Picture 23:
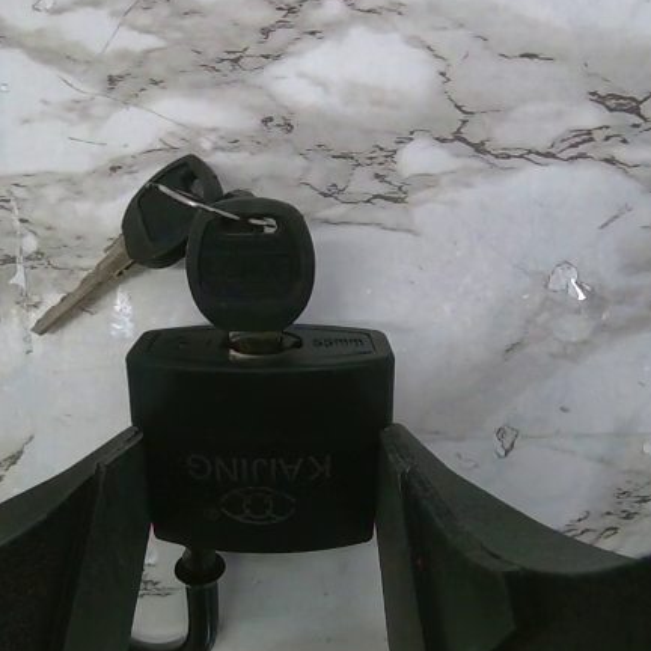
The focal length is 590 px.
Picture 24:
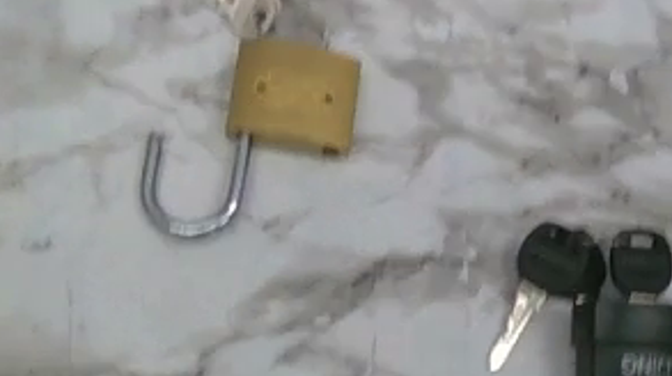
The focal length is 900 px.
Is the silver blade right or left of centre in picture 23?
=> Left.
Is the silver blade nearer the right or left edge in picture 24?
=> Right.
